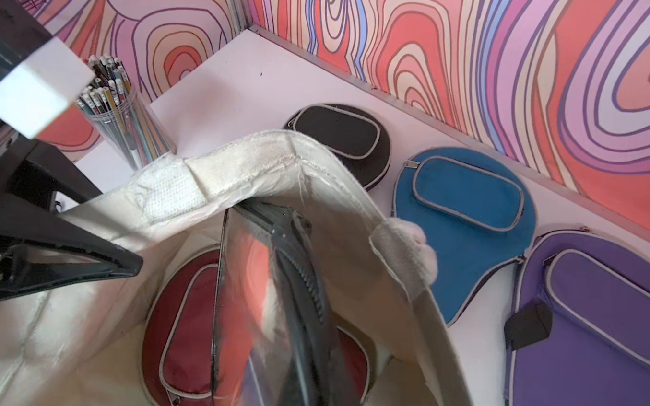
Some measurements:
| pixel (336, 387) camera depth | 3.1 in |
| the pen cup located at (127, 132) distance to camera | 19.2 in |
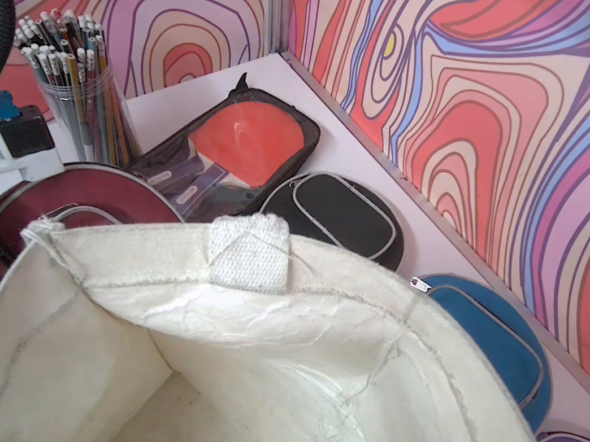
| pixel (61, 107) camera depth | 18.6 in |
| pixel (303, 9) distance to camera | 28.6 in |
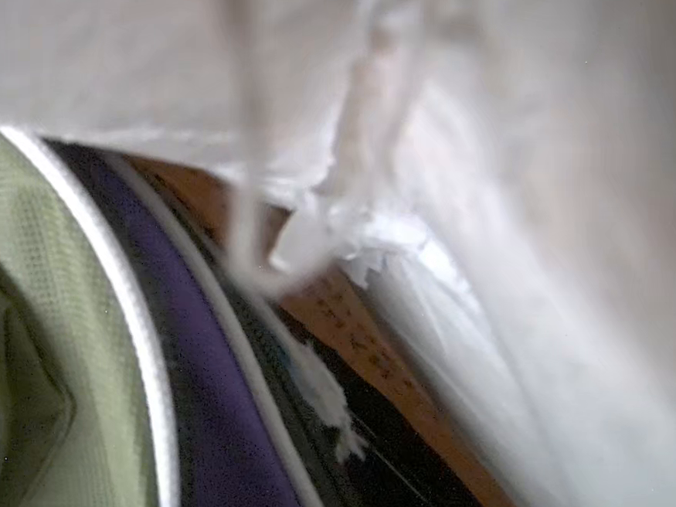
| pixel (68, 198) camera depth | 3.5 in |
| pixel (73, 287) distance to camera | 3.6 in |
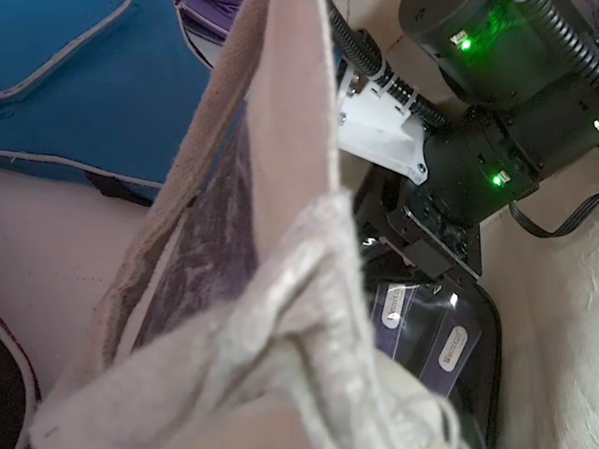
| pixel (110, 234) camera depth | 16.3 in |
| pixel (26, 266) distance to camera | 15.8 in |
